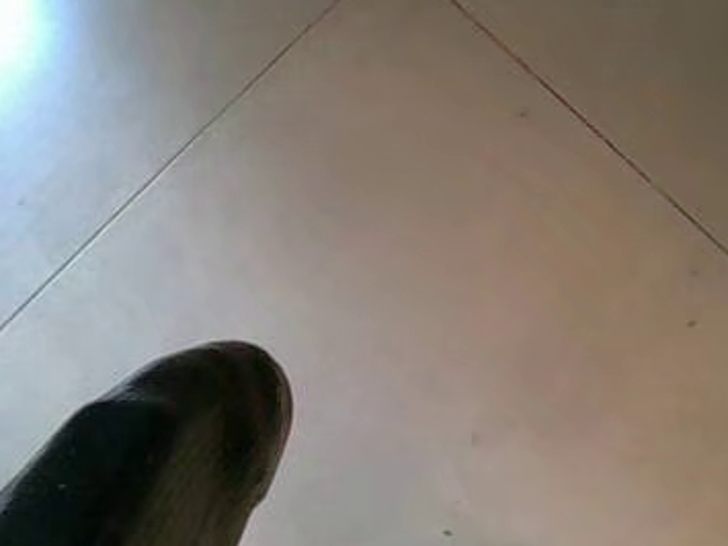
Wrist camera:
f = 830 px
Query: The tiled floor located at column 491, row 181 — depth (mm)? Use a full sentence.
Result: Relative to the camera, the tiled floor located at column 491, row 181 sits at a depth of 666 mm.
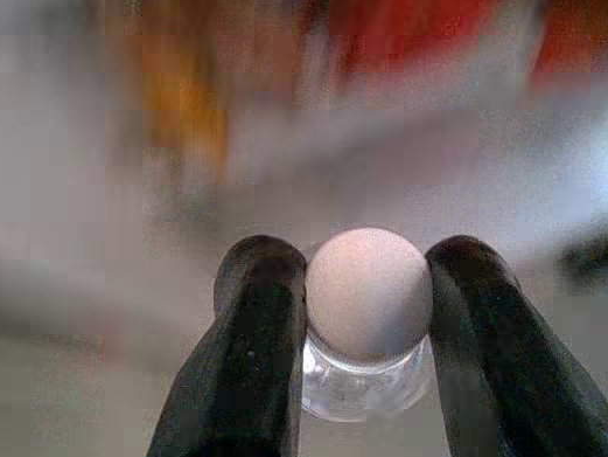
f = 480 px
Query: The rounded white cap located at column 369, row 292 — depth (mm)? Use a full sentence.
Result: Relative to the camera, the rounded white cap located at column 369, row 292 sits at a depth of 93 mm.
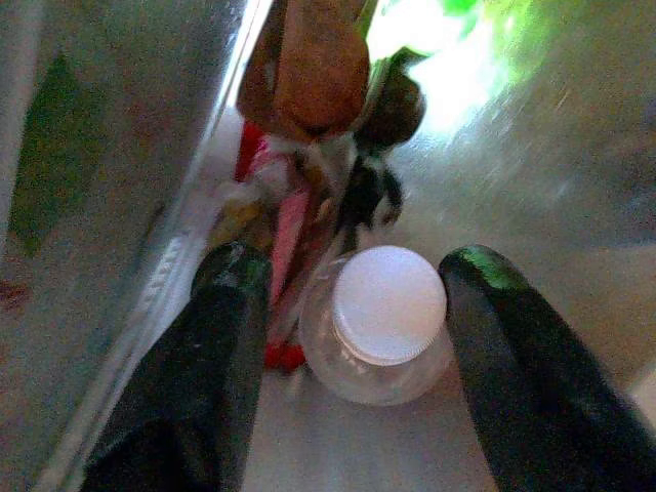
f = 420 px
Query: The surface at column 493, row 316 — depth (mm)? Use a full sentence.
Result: Relative to the camera, the surface at column 493, row 316 sits at a depth of 75 mm.
